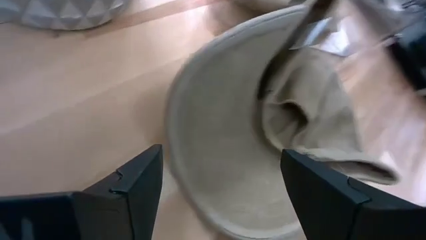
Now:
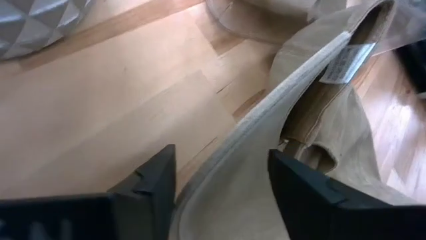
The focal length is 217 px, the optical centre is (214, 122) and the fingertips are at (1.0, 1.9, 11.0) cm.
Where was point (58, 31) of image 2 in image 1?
[108, 13]
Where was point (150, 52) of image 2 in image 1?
[168, 34]
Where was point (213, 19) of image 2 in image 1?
[215, 16]
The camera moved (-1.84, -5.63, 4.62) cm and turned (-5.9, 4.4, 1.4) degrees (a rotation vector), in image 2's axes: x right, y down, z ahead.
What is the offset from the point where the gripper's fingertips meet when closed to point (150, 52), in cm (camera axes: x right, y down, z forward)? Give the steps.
Same point in image 1: (168, 34)
Lens distortion: small
With the camera's turn undone = (168, 34) rotated by (5.9, -4.4, -1.4) degrees = (145, 6)
Parallax in y = 6 − 52 = -46 px
Pixels from centre = 6 − 122 = -116 px
Depth = (focal length × move down − pixels from centre × move ahead) / parallax = (217 × (-5.63) − (-116) × 4.62) / (-46) = (-1221.71 − (-535.92)) / (-46) = -685.79 / (-46) = 14.9 cm
Right of the camera = (x − centre x) × depth / focal length = (150 − 214) × 14.9 / 217 = -4.4 cm
Down from the camera = (y − centre y) × depth / focal length = (52 − 122) × 14.9 / 217 = -4.8 cm
From the fingertips = (right, down, depth) − fingertips = (-4.4, -4.8, 14.9) − (1.0, 1.9, 11.0) = (-5.4, -6.7, 3.9) cm
Between the fingers? no
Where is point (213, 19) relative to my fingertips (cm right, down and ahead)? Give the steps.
Same point in image 1: (215, 16)
Lens distortion: small
With the camera's turn undone = (215, 16) rotated by (5.9, -4.4, -1.4) degrees = (195, -13)
Parallax in y = -13 − 19 = -32 px
Pixels from centre = -13 − 122 = -135 px
Depth = (focal length × move down − pixels from centre × move ahead) / parallax = (217 × (-5.63) − (-135) × 4.62) / (-32) = (-1221.71 − (-623.7)) / (-32) = -598.01 / (-32) = 18.7 cm
Right of the camera = (x − centre x) × depth / focal length = (213 − 214) × 18.7 / 217 = -0.1 cm
Down from the camera = (y − centre y) × depth / focal length = (19 − 122) × 18.7 / 217 = -8.9 cm
From the fingertips = (right, down, depth) − fingertips = (-0.1, -8.9, 18.7) − (1.0, 1.9, 11.0) = (-1.1, -10.8, 7.7) cm
Between the fingers? no
